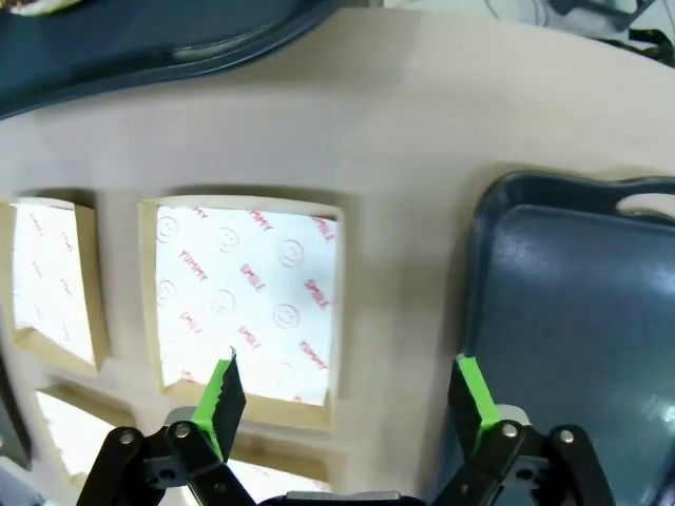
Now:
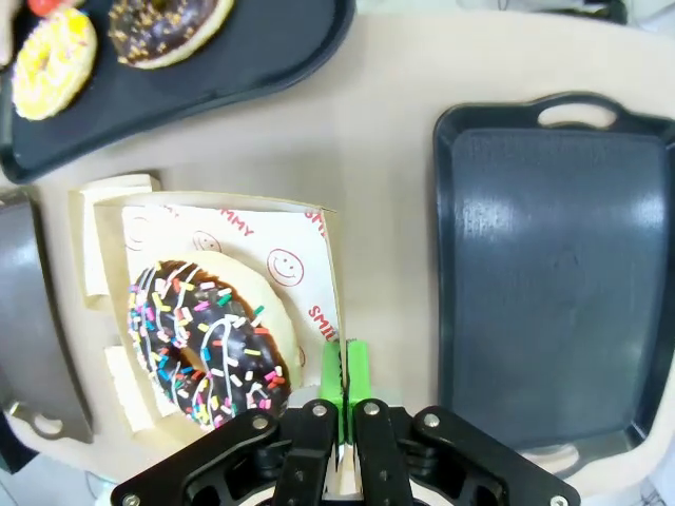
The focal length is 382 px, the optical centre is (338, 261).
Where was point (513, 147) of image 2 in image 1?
[578, 237]
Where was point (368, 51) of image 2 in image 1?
[396, 62]
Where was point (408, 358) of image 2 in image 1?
[387, 475]
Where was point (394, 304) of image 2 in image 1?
[380, 417]
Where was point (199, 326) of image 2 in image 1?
out of view
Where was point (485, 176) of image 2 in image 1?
[534, 274]
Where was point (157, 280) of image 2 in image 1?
out of view
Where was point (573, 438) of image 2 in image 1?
out of view
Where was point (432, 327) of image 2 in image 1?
[424, 447]
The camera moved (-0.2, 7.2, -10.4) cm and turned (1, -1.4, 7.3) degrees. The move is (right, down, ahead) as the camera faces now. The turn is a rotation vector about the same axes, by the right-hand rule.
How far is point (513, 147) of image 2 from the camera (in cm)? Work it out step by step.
Same point in image 1: (578, 237)
Lens distortion: too large to triangulate
Depth ≈ 31.1 cm
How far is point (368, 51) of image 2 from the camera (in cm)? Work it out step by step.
Same point in image 1: (396, 62)
Lens distortion: too large to triangulate
Depth ≈ 31.4 cm
